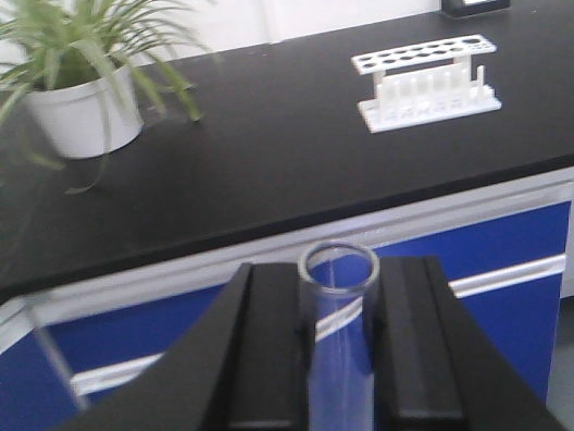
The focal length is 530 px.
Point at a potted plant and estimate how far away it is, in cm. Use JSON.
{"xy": [107, 19], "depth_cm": 85.0}
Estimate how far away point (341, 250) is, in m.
0.115
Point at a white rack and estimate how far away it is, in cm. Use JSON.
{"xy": [431, 95], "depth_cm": 88.7}
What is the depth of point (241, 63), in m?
1.192
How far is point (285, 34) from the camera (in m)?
1.307
